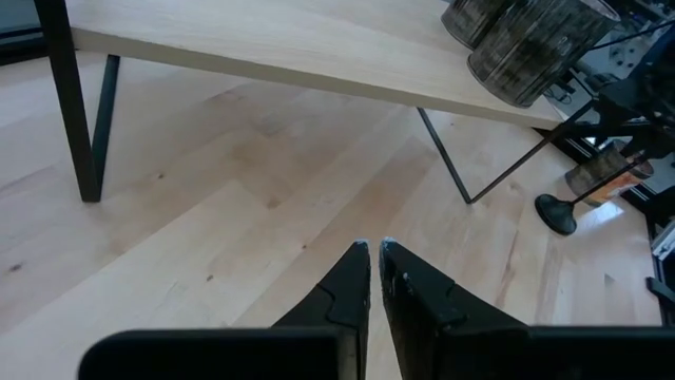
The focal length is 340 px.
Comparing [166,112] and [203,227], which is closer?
[203,227]

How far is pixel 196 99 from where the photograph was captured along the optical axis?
357 mm

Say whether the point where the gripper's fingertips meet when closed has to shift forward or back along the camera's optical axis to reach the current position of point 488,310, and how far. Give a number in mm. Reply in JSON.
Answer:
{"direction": "back", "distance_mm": 47}

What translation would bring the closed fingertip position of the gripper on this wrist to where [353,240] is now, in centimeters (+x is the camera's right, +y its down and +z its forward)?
(0.3, 2.6, 22.4)

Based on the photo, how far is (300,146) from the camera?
0.378 meters

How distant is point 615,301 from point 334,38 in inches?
19.15

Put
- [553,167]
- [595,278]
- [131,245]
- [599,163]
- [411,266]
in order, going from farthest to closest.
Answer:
1. [553,167]
2. [599,163]
3. [595,278]
4. [131,245]
5. [411,266]

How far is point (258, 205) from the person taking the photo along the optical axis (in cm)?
31.3

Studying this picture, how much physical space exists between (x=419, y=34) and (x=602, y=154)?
42.3 centimetres

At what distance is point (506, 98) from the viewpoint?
30.4cm

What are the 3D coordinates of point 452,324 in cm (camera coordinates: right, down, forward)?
(1.9, 2.2, 5.8)

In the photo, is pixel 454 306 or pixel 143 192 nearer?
pixel 454 306

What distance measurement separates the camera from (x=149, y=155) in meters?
0.298

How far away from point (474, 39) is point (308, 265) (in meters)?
0.275

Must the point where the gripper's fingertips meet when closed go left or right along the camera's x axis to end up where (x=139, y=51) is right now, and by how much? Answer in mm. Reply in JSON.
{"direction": "left", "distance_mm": 112}

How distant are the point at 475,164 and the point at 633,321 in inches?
11.04

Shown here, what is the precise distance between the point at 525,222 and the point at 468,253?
0.139 m

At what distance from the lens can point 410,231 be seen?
369 millimetres

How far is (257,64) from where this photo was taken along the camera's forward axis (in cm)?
19.7

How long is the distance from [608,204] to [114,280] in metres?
0.730

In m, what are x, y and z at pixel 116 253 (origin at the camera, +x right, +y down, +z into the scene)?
(-0.160, 0.043, 0.242)

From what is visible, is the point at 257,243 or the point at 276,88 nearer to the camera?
the point at 257,243

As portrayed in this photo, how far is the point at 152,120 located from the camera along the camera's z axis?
1.048 feet

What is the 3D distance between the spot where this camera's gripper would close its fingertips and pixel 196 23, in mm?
171

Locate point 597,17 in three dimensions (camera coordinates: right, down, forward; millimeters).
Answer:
(188, -129, 247)

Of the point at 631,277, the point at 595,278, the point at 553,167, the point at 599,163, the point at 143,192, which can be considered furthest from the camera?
the point at 553,167

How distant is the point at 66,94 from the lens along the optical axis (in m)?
0.180
